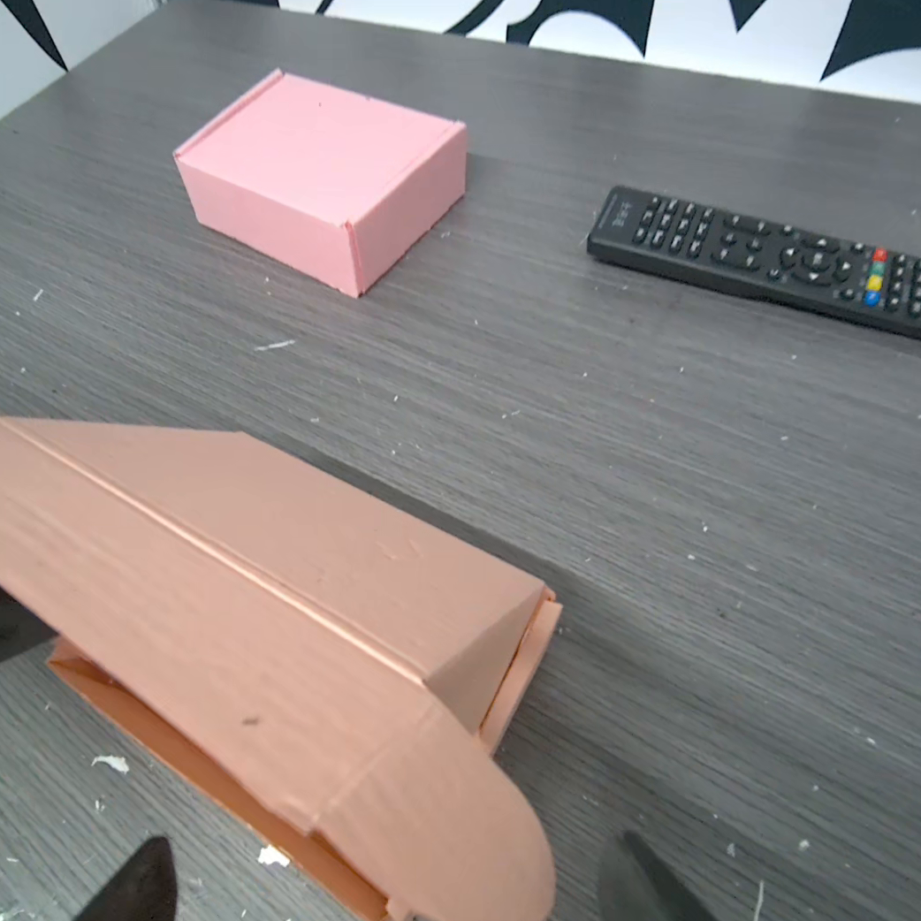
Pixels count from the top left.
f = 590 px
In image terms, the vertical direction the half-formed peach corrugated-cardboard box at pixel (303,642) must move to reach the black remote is up.
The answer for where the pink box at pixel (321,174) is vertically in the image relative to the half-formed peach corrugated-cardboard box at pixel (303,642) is up.
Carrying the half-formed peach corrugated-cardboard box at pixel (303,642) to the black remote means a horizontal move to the right in the frame.
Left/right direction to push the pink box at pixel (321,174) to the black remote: right.
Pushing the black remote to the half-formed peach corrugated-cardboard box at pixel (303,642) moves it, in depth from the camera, closer
